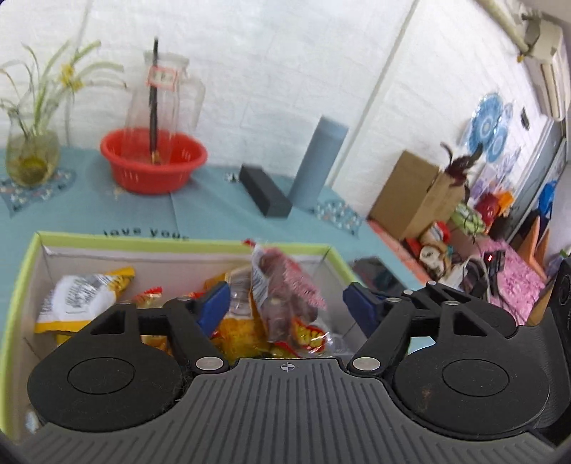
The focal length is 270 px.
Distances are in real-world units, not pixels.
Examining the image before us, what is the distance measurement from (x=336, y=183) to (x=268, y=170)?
0.217 metres

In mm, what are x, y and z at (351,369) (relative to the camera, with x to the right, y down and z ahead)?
(16, 38, 60)

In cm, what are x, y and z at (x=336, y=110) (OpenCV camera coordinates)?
(11.1, -27.6, 59.9)

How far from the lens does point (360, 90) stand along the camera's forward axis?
587 mm

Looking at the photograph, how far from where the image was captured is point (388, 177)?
0.820m

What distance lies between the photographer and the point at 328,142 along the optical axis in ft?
1.571

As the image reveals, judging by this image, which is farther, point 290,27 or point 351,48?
point 351,48

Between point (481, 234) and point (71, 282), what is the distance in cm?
125.3

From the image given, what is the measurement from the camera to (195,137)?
508 millimetres

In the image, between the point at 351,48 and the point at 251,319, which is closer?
the point at 251,319

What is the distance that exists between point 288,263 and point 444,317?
0.126 m

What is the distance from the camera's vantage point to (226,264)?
0.232 m

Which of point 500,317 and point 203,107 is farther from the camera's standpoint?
point 203,107

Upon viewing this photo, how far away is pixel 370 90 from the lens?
23.44 inches

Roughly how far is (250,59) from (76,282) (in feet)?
1.594

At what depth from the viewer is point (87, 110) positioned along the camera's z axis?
1.196 ft

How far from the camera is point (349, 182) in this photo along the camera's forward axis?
2.516ft

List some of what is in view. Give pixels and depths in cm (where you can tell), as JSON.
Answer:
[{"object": "grey-blue bottle", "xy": [318, 164], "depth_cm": 50.2}, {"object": "green snack box", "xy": [21, 285]}, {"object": "red basket", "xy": [153, 160]}, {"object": "black box", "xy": [264, 194], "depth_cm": 46.6}]
